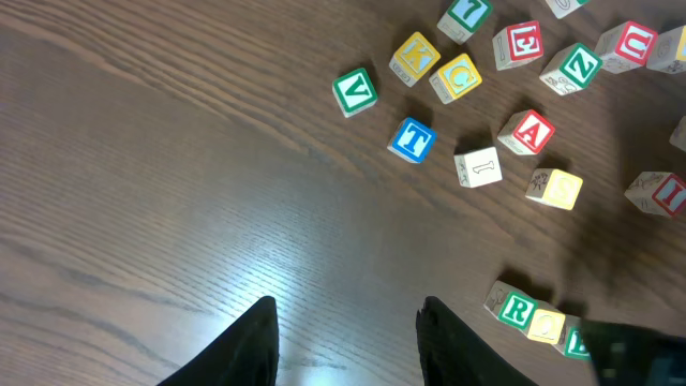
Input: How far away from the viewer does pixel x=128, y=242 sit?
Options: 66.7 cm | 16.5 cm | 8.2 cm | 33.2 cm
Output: 33.2 cm
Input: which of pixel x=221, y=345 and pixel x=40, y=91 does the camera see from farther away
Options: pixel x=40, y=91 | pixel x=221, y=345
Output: pixel x=40, y=91
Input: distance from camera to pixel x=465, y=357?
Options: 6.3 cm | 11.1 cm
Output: 6.3 cm
